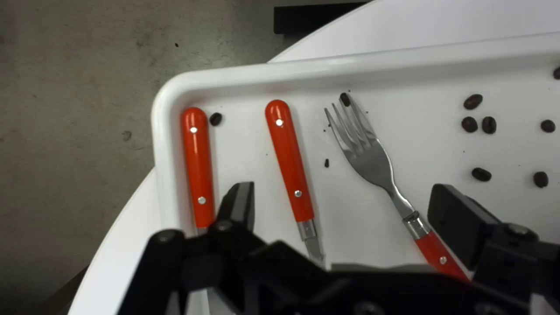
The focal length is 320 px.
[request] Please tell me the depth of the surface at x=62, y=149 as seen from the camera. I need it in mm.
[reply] Roughly 1034 mm.
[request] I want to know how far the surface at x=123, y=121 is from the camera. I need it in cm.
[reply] Roughly 101.1 cm.
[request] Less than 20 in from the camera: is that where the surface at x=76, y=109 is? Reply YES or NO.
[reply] NO.
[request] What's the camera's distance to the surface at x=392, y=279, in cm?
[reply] Roughly 9.3 cm.
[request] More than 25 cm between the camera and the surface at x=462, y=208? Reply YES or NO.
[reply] NO.
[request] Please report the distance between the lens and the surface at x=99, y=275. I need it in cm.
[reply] Roughly 24.1 cm.
